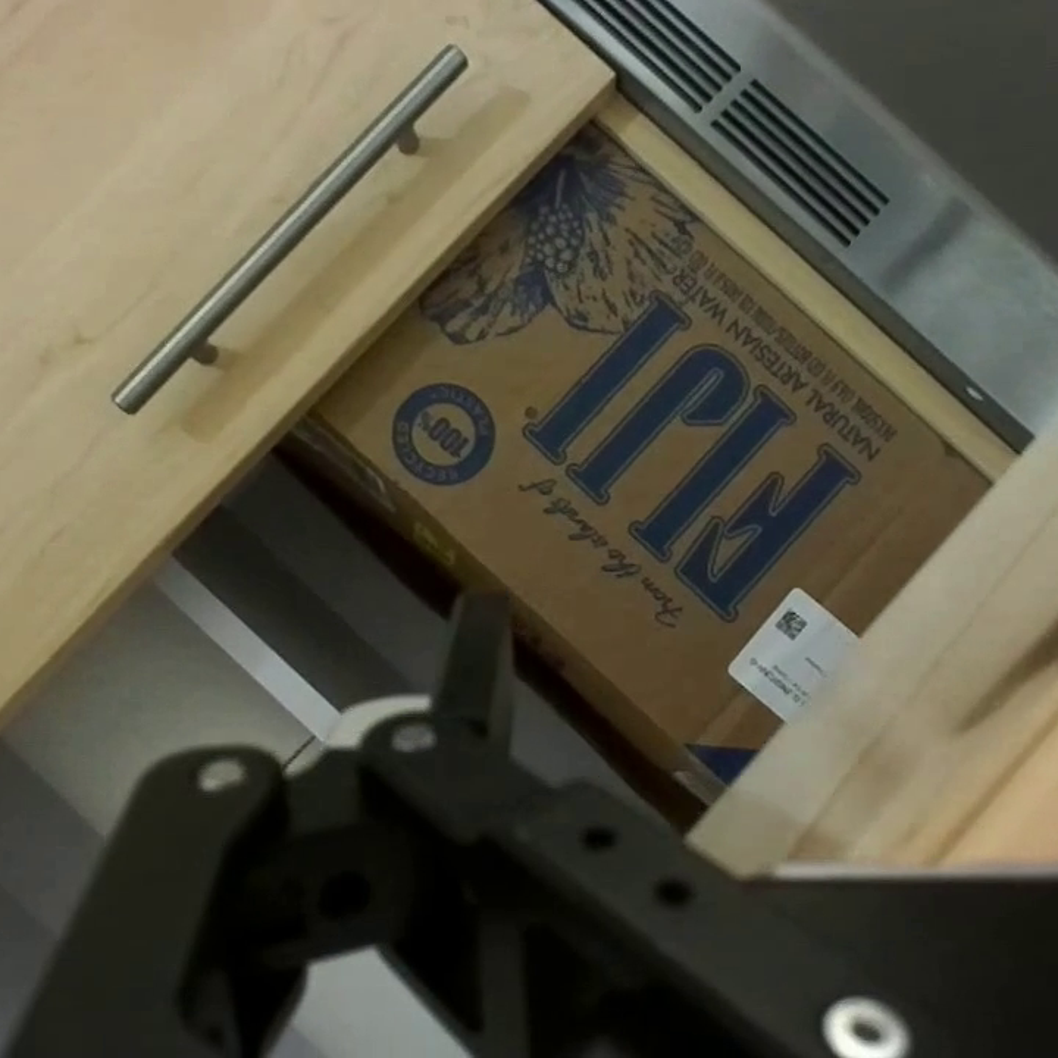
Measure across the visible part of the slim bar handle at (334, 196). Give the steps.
True size ≈ 19.8 cm
Endpoints: (128, 413), (466, 59)
Size in pixels = √((466 − 128)² + (413 − 59)²) = 489 px
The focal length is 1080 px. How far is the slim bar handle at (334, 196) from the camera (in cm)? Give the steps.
Distance = focal length × true size ÷ size in pixels = 1080 × 19.8 ÷ 489 = 43.7 cm
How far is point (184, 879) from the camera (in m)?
0.092
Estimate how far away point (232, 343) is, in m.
0.452
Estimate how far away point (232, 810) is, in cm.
10.2
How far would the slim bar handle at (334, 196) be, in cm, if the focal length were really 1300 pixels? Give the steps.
Distance = focal length × true size ÷ size in pixels = 1300 × 19.8 ÷ 489 = 52.6 cm
